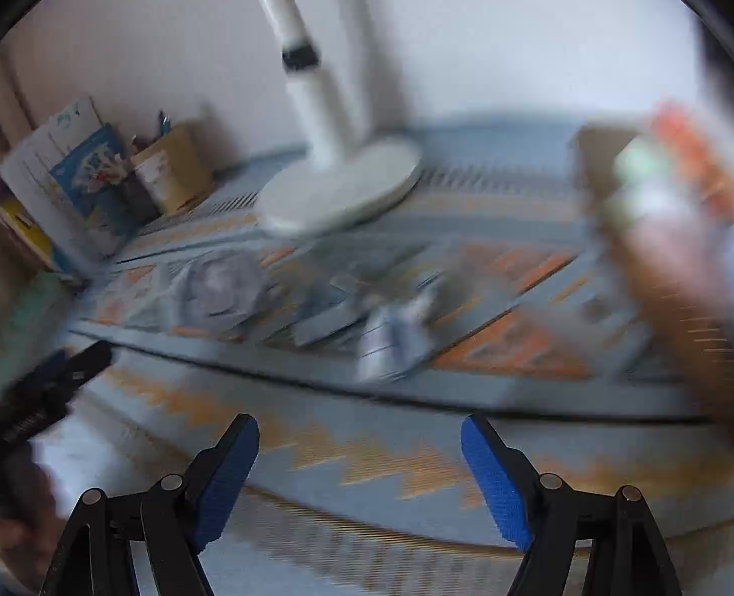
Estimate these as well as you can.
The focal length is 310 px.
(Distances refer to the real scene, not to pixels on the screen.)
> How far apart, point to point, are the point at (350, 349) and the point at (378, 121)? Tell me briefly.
About 26.6 centimeters apart.
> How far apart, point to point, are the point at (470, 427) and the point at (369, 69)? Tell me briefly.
I get 32.6 centimeters.
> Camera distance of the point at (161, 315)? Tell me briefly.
Close to 24.4 centimeters.
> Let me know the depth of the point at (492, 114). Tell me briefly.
Maybe 25.4 centimeters.
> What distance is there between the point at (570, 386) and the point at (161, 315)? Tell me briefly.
Just about 31.5 centimeters.
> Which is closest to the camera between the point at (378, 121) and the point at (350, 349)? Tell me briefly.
Closer: the point at (350, 349)
